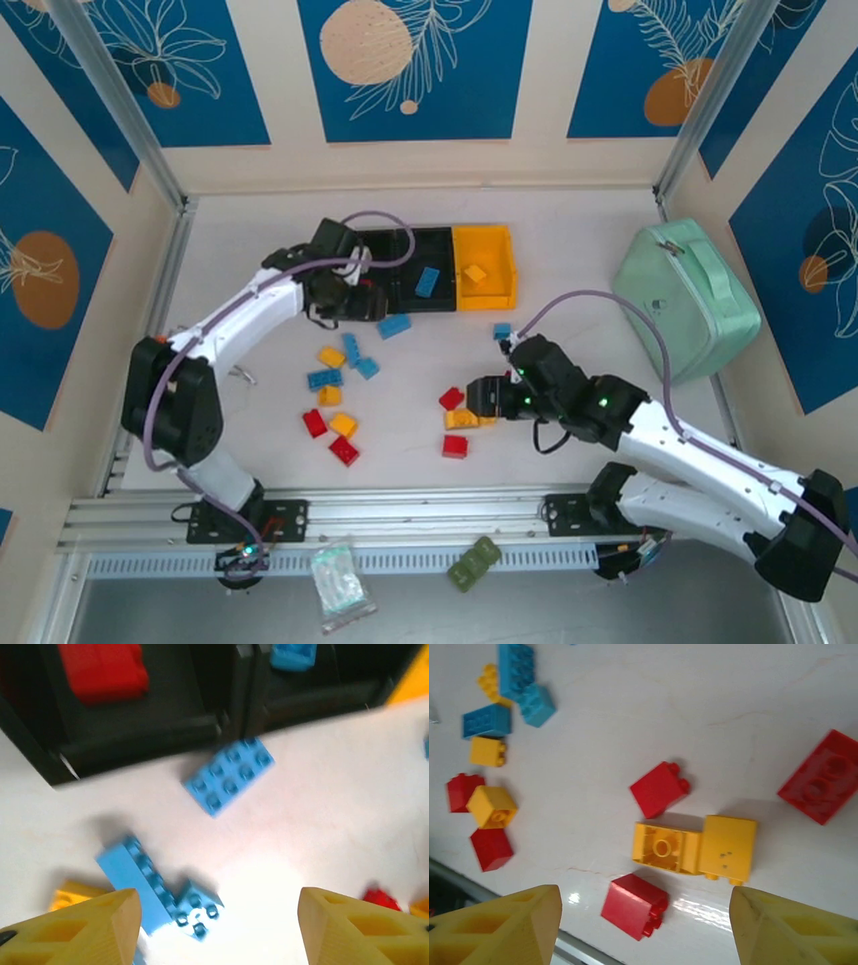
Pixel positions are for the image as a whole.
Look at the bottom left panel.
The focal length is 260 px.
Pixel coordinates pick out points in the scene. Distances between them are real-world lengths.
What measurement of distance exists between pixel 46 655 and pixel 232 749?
137 millimetres

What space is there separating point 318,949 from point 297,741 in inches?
6.99

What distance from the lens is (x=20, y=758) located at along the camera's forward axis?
0.174 m

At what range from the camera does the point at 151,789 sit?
7.73 inches

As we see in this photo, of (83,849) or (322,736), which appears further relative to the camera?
(322,736)

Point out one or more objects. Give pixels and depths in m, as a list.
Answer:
- red brick (101, 671): 0.152 m

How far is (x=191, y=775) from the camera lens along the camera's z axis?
203 mm

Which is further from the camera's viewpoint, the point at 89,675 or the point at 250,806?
the point at 250,806

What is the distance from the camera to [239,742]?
0.621 feet

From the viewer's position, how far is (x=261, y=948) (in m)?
0.230

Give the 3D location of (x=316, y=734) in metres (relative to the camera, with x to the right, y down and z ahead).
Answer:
(0.087, -0.060, 0.225)

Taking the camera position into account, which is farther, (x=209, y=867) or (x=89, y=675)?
(x=209, y=867)

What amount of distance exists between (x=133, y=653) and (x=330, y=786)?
7.30 inches

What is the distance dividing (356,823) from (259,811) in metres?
0.098

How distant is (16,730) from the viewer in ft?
0.389

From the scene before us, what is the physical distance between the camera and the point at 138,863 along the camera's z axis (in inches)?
6.81

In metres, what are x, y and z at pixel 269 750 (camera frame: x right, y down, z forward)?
(0.045, -0.044, 0.216)

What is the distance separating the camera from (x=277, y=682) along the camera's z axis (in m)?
0.208
